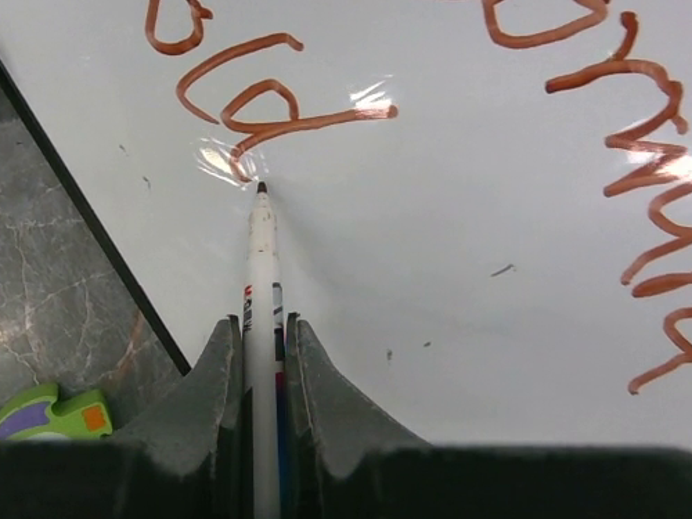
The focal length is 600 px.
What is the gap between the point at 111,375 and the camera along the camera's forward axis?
0.24 m

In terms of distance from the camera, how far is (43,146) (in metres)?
0.20

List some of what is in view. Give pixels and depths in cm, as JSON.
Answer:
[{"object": "white marker", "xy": [262, 263], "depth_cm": 15.4}]

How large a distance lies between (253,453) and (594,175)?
0.12 m

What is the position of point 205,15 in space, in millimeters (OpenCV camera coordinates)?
(-40, -70, 169)

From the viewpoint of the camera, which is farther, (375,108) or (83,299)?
(83,299)

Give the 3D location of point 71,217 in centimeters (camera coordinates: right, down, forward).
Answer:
(-10.8, -1.6, 22.5)

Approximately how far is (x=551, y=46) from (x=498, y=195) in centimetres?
4.0

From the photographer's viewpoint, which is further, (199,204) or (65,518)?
(199,204)

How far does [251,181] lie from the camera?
7.39 inches

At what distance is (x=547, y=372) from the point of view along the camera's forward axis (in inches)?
7.60

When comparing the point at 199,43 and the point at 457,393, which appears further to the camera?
the point at 457,393

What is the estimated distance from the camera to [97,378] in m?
0.24

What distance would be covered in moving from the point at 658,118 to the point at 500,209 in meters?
0.04

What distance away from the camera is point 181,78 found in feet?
0.58

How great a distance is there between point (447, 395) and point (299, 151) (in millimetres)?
94

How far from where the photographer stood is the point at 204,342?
21.8 cm

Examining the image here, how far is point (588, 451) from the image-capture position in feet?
0.12
